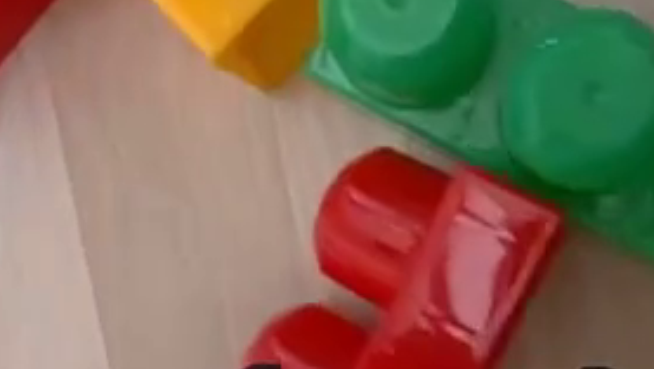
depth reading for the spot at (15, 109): 17 cm
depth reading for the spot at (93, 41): 17 cm
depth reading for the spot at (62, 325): 17 cm
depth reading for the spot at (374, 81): 12 cm
